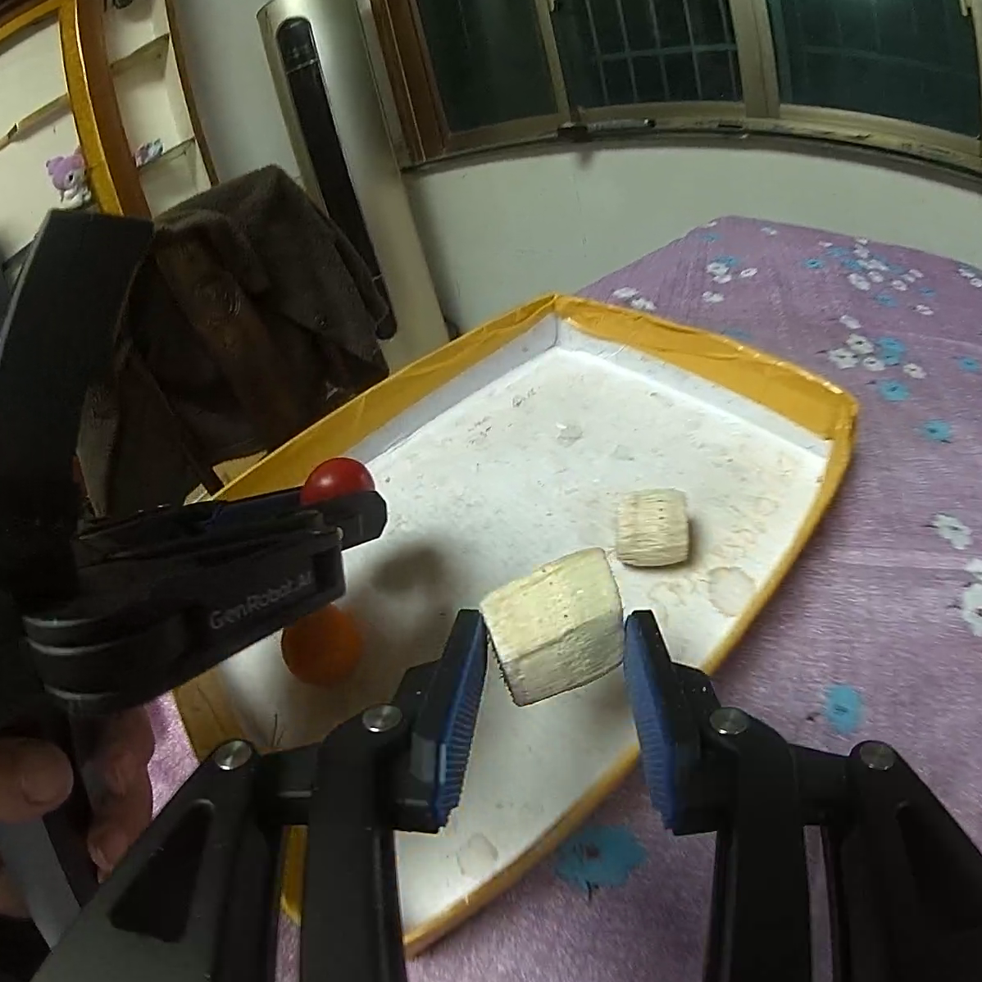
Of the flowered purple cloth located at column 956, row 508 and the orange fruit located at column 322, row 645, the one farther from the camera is the flowered purple cloth.
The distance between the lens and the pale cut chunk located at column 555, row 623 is 108 mm.
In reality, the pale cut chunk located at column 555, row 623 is 30 mm wide.
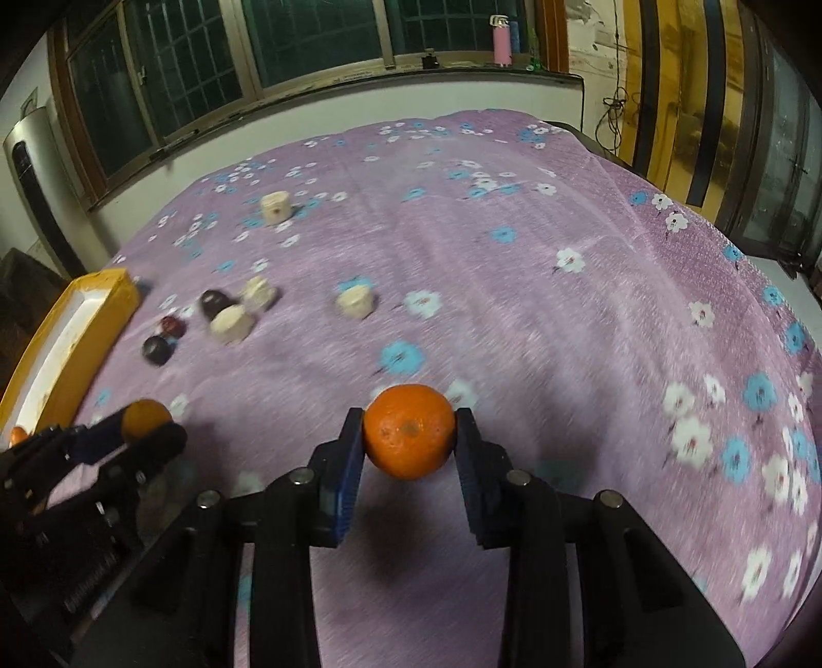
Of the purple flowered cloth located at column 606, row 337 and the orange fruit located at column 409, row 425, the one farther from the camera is the purple flowered cloth.
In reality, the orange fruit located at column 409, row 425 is 31 mm wide.
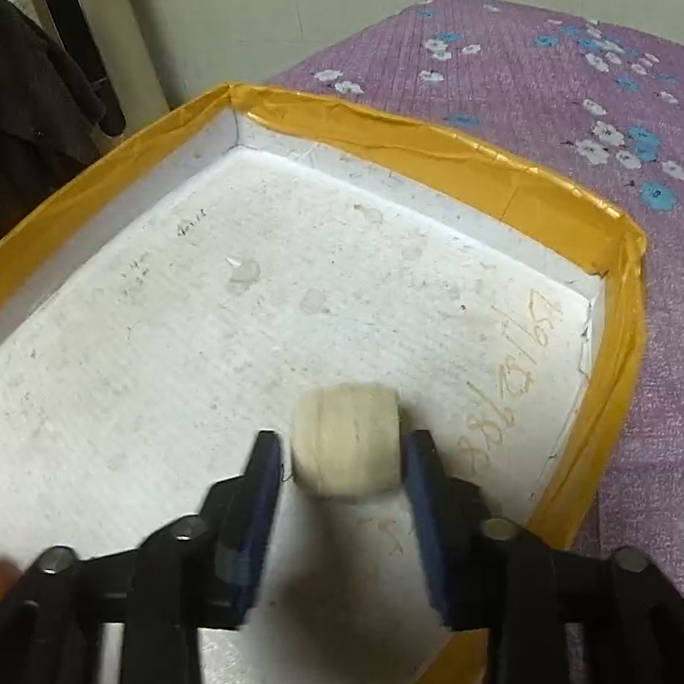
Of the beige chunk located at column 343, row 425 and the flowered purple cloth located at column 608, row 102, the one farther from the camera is the flowered purple cloth.
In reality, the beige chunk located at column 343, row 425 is 28 mm wide.
